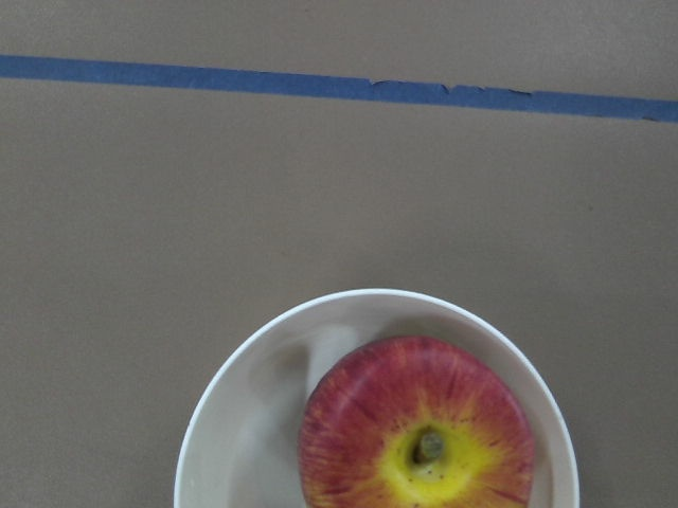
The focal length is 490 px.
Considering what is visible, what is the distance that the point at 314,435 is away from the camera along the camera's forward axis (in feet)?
0.466

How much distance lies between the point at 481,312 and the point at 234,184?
0.112 meters

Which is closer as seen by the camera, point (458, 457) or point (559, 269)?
point (458, 457)

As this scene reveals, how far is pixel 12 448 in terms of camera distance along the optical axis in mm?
187

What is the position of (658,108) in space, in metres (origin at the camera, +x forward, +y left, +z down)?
(0.211, -0.137, -0.064)

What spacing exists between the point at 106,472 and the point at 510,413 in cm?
15.0

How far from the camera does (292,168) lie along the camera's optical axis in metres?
0.202

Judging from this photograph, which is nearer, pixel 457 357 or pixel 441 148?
pixel 457 357

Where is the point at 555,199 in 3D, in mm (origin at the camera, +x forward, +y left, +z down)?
(205, -90, -24)

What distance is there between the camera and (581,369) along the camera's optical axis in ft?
0.647

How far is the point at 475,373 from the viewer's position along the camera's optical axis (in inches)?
5.68

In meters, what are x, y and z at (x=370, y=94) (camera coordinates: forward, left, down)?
(0.207, -0.013, -0.068)

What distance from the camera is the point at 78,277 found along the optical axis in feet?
0.638

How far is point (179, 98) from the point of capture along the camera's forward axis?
0.204m

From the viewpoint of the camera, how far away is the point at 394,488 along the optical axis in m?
0.137

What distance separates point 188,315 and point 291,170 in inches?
2.81

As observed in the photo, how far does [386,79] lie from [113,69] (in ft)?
0.372

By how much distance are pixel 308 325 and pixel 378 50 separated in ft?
0.393

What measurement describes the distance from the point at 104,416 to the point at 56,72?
141 mm

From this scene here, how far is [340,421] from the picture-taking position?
0.458 ft

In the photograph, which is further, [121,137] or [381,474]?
[121,137]
